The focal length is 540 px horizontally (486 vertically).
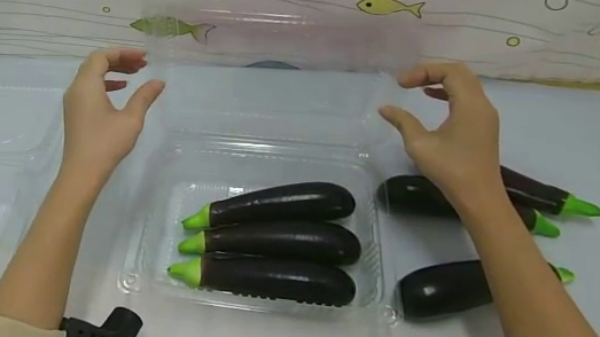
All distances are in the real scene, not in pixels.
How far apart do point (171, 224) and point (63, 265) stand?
0.160 metres

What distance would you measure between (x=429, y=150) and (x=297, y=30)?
25.4cm

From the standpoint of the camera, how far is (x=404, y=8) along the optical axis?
0.600 m

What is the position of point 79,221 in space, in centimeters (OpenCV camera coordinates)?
(-16.6, 4.7, 39.9)

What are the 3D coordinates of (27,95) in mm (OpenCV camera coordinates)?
(-329, -93, 603)

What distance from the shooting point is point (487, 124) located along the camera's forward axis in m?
0.461

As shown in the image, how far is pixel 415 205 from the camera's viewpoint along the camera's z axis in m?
0.583

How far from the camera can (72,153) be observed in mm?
397

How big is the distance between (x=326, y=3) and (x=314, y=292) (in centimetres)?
33.0

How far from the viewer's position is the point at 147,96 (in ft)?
1.448

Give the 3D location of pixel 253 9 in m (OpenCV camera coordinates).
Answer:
(-0.049, -0.201, 0.602)

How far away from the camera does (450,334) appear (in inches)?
20.73

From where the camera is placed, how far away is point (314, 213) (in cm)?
54.4

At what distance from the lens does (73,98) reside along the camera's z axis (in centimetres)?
40.6

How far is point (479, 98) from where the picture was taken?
0.466 metres
